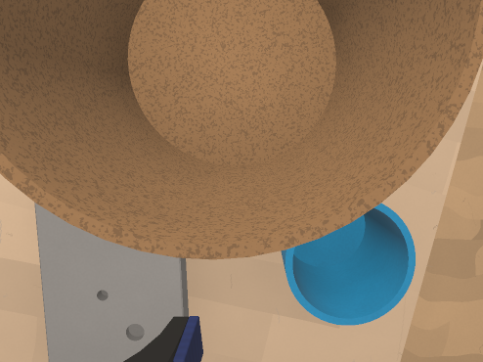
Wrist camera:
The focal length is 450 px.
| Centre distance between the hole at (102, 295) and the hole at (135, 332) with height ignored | 1.9 cm |
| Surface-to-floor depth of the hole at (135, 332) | 0.4 cm |
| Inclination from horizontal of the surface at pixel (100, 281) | 0 degrees |
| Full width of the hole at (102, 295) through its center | 0.4 cm |
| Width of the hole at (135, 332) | 0.7 cm |
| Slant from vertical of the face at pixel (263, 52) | 90 degrees |
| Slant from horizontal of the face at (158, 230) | 89 degrees |
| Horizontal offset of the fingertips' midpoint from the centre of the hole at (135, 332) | 7.3 cm |
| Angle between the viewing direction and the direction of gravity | 7 degrees |
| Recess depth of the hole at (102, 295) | 0.5 cm |
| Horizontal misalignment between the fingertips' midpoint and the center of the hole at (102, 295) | 8.0 cm |
